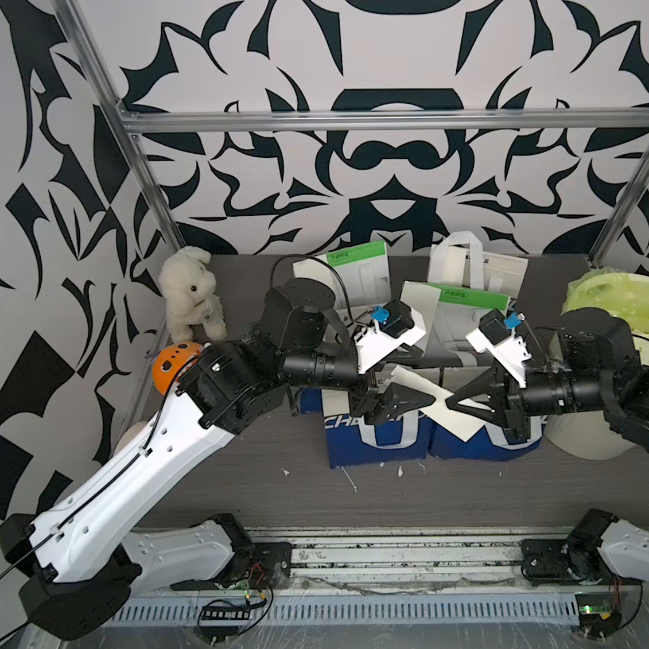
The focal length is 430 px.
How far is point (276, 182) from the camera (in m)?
1.105
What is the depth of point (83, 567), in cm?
38.1
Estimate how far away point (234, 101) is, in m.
0.944
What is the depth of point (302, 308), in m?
0.433
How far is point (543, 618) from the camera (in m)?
0.706
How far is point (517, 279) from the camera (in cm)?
87.6
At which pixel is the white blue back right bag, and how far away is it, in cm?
(457, 259), 89.4 cm
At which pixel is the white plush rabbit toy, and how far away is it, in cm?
(189, 284), 92.9 cm
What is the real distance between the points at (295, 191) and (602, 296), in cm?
75.6
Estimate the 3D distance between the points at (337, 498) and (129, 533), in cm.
47.0
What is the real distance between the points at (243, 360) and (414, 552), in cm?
53.5
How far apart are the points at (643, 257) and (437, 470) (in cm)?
74.1
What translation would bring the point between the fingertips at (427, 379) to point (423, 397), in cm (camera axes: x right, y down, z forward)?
-1.1, 1.4, -4.6
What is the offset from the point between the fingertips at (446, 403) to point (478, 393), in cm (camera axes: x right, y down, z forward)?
3.4, -2.0, -3.5
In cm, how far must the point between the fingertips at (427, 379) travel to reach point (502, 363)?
10.1
